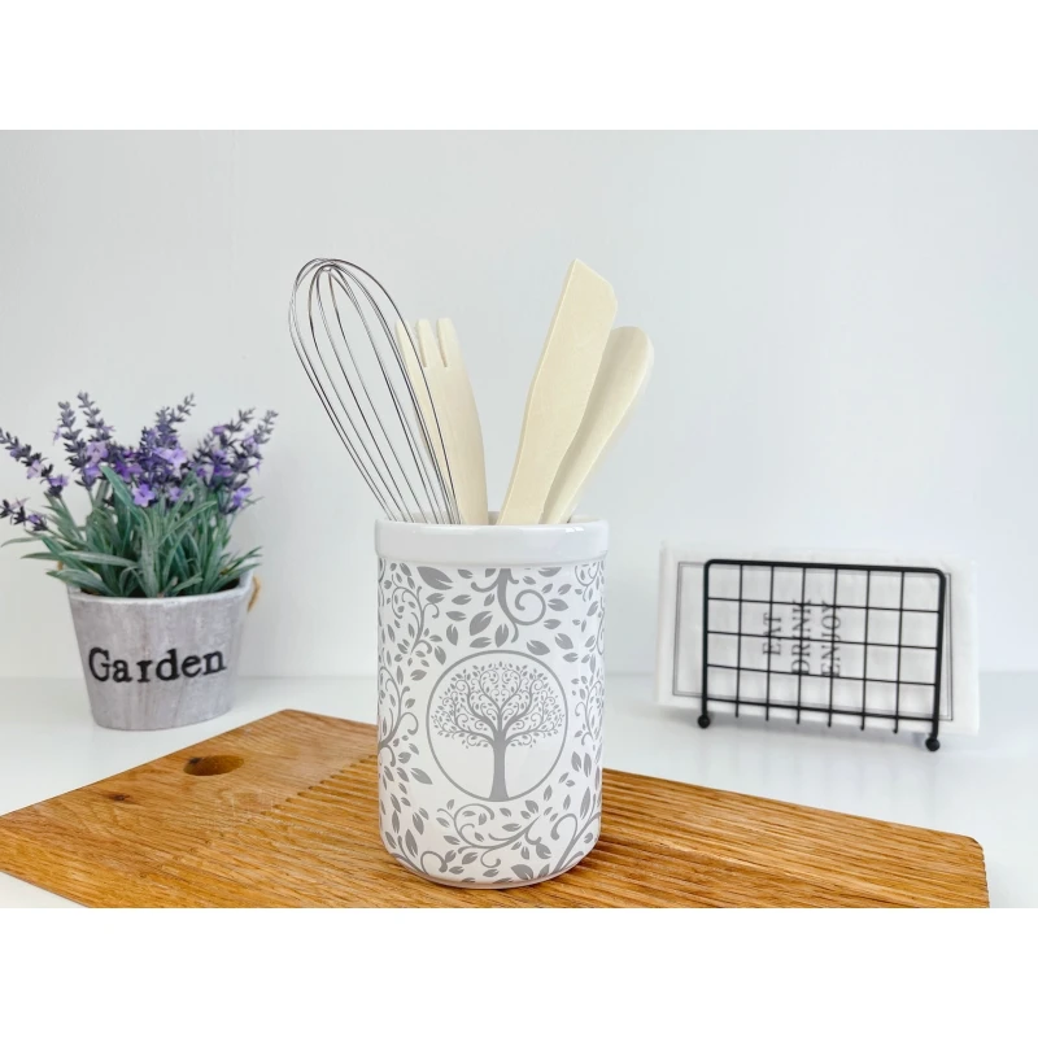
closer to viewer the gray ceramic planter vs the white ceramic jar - the white ceramic jar
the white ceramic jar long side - 16 centimeters
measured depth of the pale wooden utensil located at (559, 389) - 58 centimeters
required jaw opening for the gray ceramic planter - 10 centimeters
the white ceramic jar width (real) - 10 centimeters
